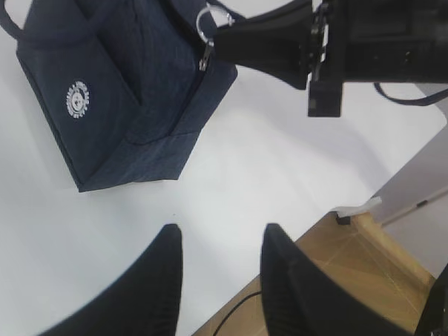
Tell me the horizontal and vertical moves to align the end effector with the small white logo.
Left by 125 mm / up by 5 mm.
Tell me the horizontal and vertical moves to align the end effector with the bag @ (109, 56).
Left by 86 mm / up by 41 mm.
how far is the small white logo in front of gripper along the direction its pointing
Approximately 218 mm.
